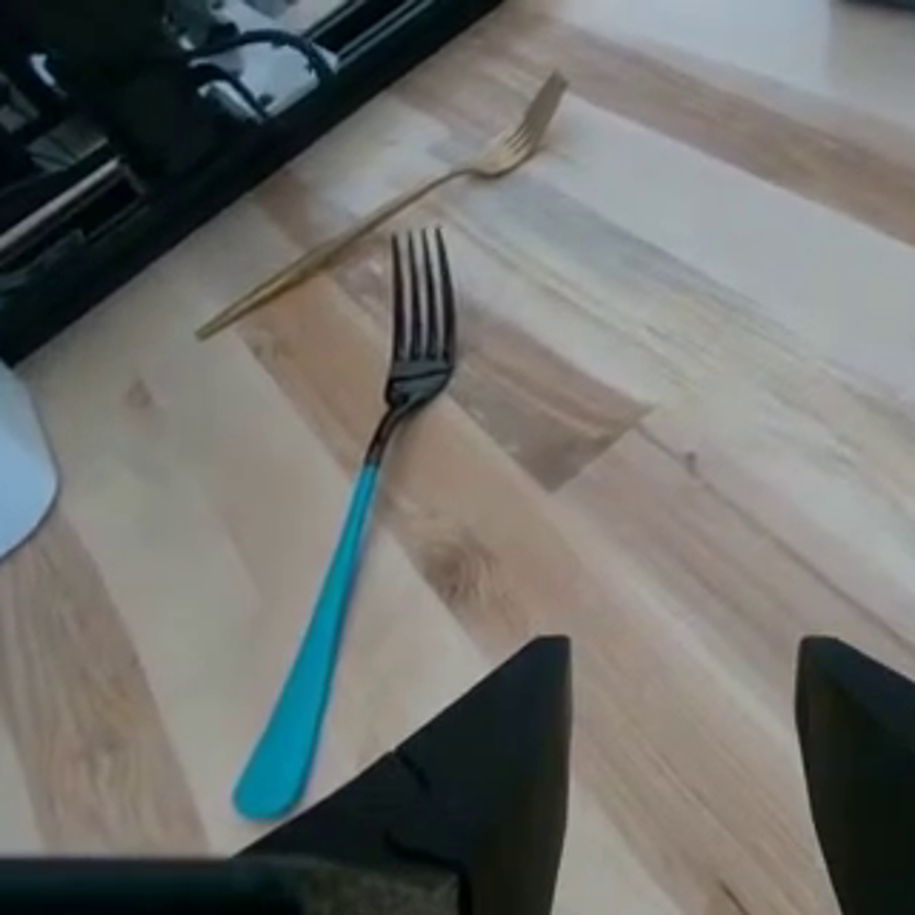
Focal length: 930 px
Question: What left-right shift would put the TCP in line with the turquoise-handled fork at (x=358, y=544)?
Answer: left: 86 mm

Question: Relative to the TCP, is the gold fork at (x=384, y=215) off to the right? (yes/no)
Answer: no

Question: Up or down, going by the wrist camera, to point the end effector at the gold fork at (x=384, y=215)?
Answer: up

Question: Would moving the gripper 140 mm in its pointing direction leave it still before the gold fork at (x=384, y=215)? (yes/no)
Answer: yes

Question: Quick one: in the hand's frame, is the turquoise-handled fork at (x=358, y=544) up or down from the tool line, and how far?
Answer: down: 54 mm

